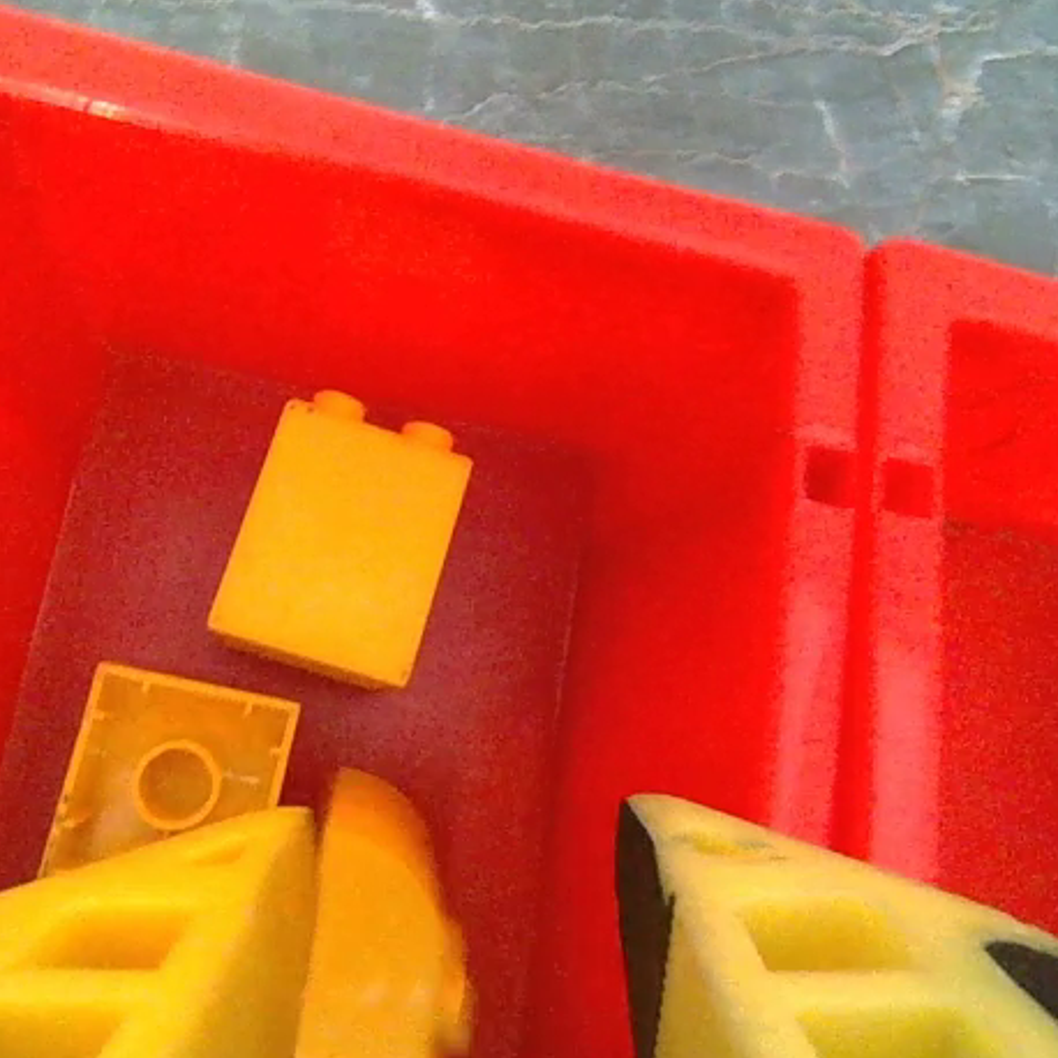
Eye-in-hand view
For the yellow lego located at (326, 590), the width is 3.1cm.
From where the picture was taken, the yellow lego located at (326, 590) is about 13.9cm away.
